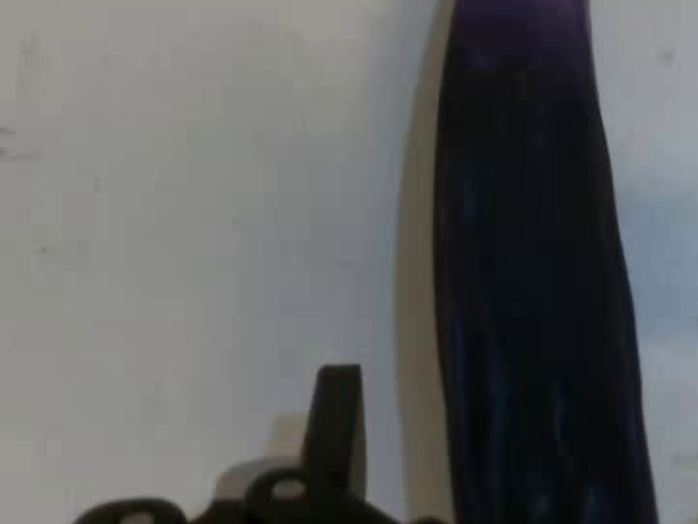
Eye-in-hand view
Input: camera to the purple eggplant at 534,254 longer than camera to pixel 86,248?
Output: No
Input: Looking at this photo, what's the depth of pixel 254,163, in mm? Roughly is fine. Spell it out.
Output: Two hundred sixty millimetres
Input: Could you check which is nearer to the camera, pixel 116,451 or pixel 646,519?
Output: Pixel 646,519
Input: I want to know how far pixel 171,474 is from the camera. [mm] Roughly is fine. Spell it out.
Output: Two hundred fifty-four millimetres
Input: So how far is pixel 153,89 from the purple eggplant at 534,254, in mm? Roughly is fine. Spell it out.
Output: Ninety-eight millimetres
